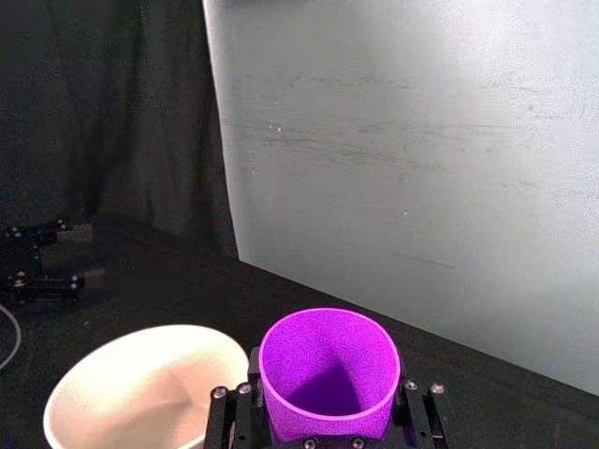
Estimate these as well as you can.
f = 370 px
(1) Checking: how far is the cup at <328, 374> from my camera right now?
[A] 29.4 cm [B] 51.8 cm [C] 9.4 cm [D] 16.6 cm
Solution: [D]
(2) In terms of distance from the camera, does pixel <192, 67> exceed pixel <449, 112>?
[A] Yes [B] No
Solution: [A]
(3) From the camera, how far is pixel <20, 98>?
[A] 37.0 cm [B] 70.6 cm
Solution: [B]
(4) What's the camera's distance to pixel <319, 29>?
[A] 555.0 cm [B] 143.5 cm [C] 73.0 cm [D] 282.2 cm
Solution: [C]
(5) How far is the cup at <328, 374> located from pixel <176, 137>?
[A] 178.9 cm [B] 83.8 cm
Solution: [B]
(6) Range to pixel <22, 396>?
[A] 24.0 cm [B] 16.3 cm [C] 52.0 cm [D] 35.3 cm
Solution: [D]
